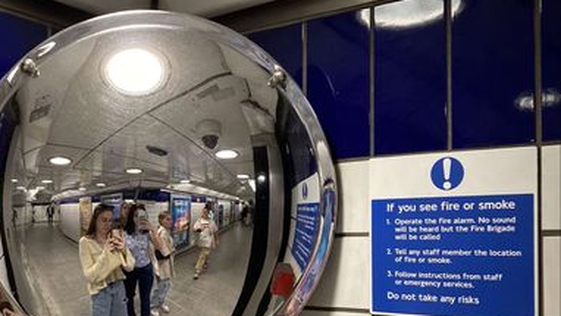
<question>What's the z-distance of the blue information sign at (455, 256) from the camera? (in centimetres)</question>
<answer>about 101.1 centimeters</answer>
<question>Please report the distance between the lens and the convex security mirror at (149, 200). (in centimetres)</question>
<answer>about 102.3 centimeters</answer>
